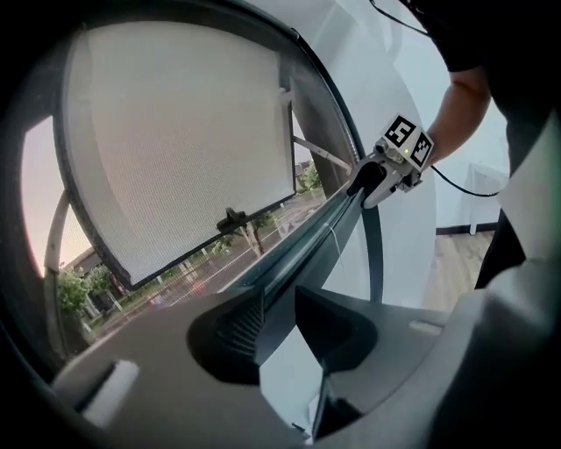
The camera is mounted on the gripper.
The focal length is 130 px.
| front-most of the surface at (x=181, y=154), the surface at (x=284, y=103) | The surface at (x=181, y=154). |
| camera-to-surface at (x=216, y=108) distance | 317 mm. |
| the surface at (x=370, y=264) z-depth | 653 mm. |
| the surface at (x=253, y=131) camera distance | 448 mm. |
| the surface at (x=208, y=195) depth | 398 mm. |
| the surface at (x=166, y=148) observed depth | 263 mm. |
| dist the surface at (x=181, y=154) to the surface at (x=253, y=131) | 282 mm. |
